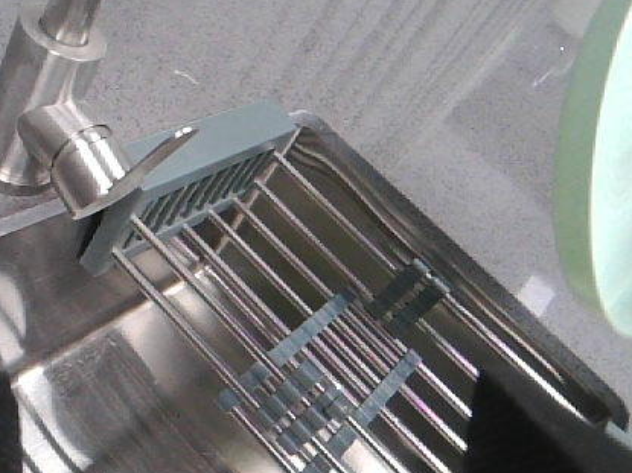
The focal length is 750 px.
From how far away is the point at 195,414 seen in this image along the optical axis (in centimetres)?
59.0

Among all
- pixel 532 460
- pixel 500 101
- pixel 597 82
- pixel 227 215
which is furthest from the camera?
pixel 500 101

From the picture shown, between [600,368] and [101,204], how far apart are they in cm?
43.0

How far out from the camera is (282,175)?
62.5 centimetres

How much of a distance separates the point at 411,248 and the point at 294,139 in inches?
5.20

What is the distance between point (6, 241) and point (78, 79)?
9.7 centimetres

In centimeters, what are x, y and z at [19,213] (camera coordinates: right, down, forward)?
(-16.0, -1.2, 39.2)

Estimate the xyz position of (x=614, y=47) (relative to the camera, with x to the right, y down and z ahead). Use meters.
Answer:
(0.121, -0.077, 0.318)

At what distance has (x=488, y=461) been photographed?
0.112 meters

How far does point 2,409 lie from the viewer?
0.100 metres

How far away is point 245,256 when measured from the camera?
0.553m

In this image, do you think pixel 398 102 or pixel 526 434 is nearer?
pixel 526 434

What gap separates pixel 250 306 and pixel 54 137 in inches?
8.52

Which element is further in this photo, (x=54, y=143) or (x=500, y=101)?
(x=500, y=101)

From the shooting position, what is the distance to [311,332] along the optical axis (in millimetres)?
545

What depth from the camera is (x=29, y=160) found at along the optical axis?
0.385 metres

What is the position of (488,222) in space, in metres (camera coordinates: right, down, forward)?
(0.155, -0.013, 0.695)

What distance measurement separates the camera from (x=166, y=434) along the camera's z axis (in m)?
0.569

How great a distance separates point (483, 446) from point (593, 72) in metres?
0.242

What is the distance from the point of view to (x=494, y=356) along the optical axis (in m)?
0.607

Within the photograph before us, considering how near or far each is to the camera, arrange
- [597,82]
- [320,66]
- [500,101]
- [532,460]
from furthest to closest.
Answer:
[500,101] > [320,66] > [597,82] > [532,460]

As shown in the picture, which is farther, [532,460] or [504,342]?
[504,342]

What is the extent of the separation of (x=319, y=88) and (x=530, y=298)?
0.857ft
